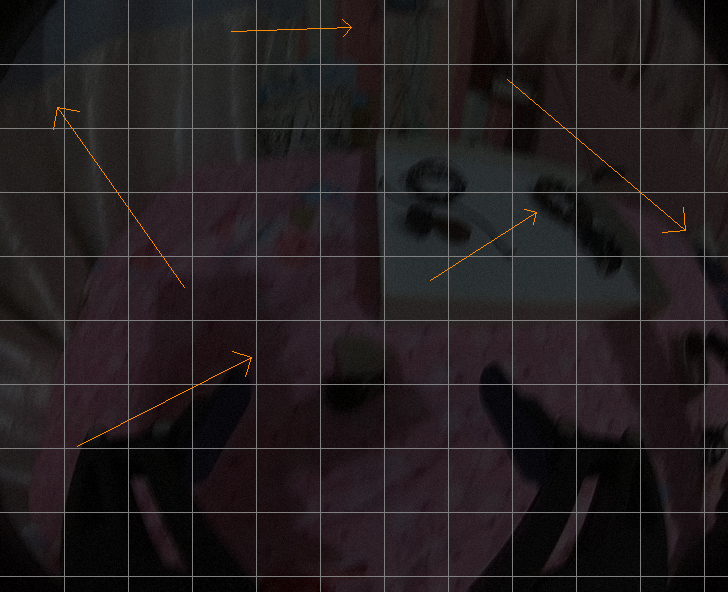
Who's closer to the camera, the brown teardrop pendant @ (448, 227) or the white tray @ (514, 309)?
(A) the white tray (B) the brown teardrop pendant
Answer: (A) the white tray
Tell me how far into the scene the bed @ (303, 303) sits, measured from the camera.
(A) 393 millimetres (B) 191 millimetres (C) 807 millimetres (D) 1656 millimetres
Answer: (B) 191 millimetres
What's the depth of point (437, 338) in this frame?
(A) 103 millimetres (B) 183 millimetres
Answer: (B) 183 millimetres
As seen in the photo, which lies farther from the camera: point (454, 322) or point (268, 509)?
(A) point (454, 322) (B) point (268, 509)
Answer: (A) point (454, 322)
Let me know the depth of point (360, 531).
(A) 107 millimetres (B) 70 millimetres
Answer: (A) 107 millimetres
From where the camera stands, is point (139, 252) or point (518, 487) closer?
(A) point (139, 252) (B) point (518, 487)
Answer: (B) point (518, 487)
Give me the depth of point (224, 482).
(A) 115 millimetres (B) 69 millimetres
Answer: (A) 115 millimetres
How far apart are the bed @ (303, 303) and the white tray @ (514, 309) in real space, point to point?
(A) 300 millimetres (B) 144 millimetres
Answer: (B) 144 millimetres
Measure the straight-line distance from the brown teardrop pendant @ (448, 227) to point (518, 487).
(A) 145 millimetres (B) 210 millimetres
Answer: (B) 210 millimetres
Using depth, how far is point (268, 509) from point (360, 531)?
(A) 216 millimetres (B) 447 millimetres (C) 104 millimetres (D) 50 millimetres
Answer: (D) 50 millimetres
